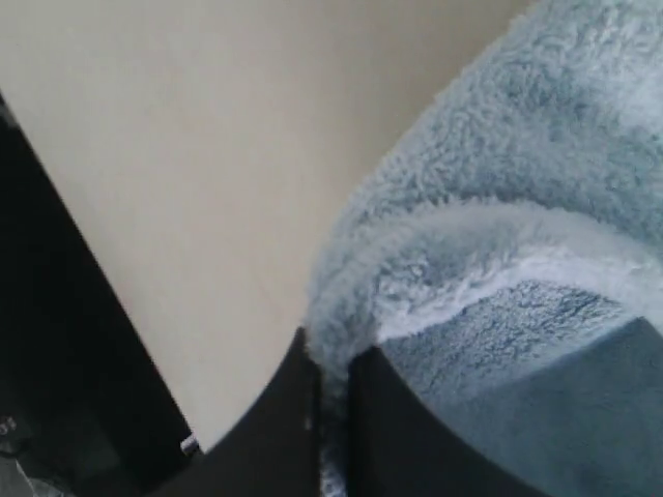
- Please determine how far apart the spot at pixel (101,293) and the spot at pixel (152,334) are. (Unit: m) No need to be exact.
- It's about 0.05 m.
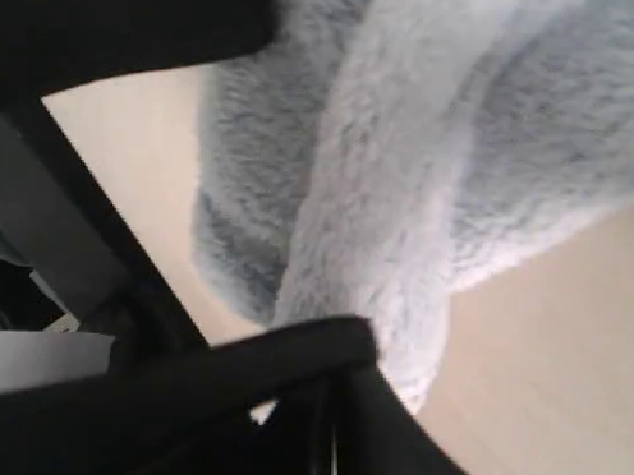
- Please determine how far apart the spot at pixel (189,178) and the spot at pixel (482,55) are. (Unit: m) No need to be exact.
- It's about 0.14 m.
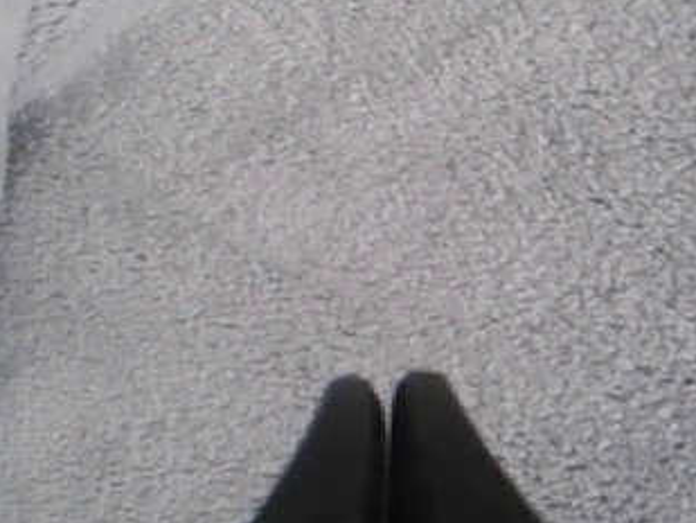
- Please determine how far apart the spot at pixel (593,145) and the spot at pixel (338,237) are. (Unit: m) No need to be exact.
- It's about 0.05 m.
